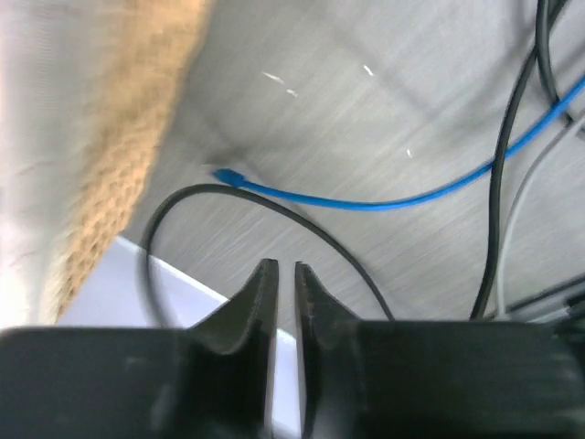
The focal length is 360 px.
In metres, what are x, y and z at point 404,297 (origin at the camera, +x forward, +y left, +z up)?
(0.391, -0.121, -0.083)

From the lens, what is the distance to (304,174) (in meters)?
0.30

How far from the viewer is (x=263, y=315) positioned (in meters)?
0.09

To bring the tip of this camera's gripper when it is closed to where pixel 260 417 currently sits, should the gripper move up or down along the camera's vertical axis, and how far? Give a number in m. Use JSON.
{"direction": "down", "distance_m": 0.022}

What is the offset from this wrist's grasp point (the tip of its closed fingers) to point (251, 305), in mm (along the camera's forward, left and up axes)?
(-57, 7, -3)

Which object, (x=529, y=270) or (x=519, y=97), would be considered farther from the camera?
(x=529, y=270)

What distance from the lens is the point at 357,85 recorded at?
0.25 metres

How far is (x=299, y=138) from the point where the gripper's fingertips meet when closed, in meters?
0.16

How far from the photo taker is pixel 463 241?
1.083 ft

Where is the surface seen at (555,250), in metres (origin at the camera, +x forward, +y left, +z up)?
(0.323, -0.238, -0.026)

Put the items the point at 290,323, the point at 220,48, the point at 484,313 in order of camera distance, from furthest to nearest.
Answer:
the point at 290,323 → the point at 484,313 → the point at 220,48

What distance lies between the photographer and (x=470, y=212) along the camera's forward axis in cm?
30.8

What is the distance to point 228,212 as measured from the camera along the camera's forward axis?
0.34m

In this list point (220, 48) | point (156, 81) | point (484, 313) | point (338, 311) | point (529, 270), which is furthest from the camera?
point (484, 313)

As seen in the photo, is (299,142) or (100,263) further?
(100,263)

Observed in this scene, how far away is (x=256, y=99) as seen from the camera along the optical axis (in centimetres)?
26.7

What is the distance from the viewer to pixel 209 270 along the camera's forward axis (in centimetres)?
40.4

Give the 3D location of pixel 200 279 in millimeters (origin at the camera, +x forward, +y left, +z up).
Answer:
(416, 108, -67)

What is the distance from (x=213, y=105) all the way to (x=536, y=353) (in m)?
0.28

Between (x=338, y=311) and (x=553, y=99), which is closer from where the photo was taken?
(x=338, y=311)

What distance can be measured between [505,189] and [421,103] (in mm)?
106

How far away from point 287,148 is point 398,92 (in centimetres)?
9.4

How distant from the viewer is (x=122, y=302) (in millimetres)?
412

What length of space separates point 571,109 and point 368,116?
0.14 m

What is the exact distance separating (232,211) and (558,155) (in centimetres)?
27.1

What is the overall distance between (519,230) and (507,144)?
0.296 ft

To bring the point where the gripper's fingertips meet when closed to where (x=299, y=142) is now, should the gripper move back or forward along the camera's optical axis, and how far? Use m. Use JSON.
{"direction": "forward", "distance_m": 0.136}
